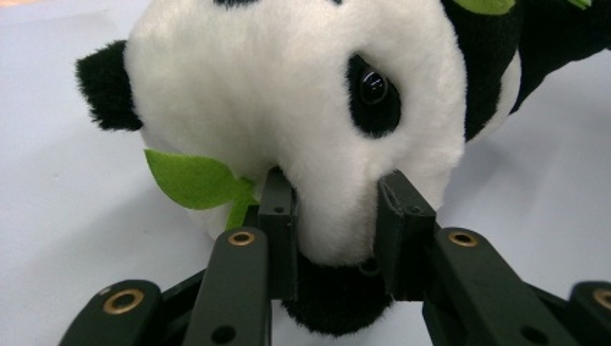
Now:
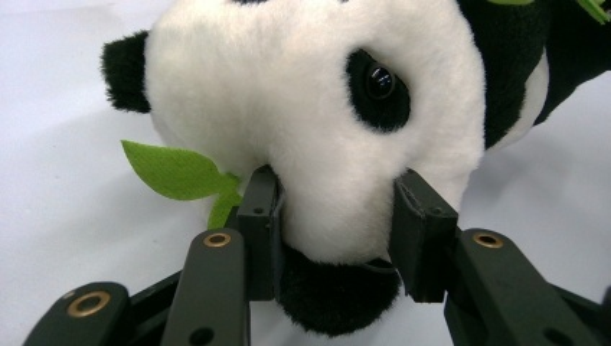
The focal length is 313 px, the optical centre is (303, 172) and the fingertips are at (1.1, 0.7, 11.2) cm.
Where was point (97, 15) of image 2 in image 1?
[93, 22]
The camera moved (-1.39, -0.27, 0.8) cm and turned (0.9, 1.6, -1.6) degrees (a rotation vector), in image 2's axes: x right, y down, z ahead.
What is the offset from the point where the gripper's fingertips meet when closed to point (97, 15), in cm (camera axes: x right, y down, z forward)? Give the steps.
In image 1: (93, 22)
Lens distortion: small
Corrected for the turn = (93, 22) rotated by (-0.9, -1.6, 1.6) degrees = (86, 19)
Disparity in x = 86 − 97 = -11 px
Pixels from centre = 86 − 303 = -217 px
Depth = (focal length × move right − pixels from centre × move ahead) / disparity = (313 × (-1.39) − (-217) × 0.8) / (-11) = (-435.07 − (-173.6)) / (-11) = -261.47 / (-11) = 23.8 cm
Right of the camera ≈ -15.9 cm
Down from the camera ≈ -12.2 cm
From the fingertips = (right, down, depth) − fingertips = (-15.9, -12.2, 23.8) − (1.1, 0.7, 11.2) = (-17.0, -12.9, 12.6) cm
Between the fingers? no
